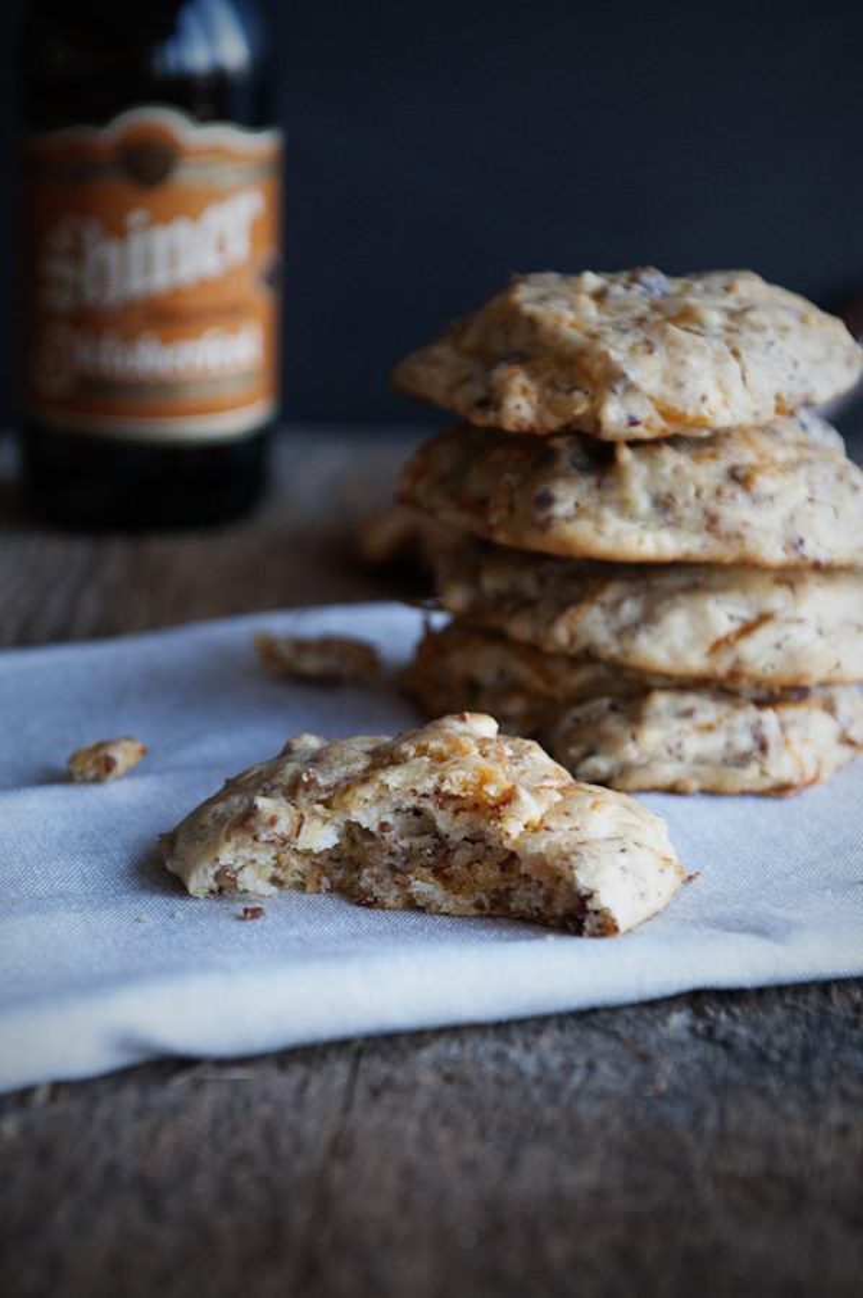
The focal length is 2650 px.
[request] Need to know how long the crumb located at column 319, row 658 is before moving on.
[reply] around 2.4 centimetres
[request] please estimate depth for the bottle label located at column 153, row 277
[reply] around 62.0 centimetres
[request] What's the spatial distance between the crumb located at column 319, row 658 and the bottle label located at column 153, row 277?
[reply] around 14.7 centimetres
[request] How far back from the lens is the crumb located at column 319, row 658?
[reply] around 51.2 centimetres
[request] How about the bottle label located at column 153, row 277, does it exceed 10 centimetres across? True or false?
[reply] false
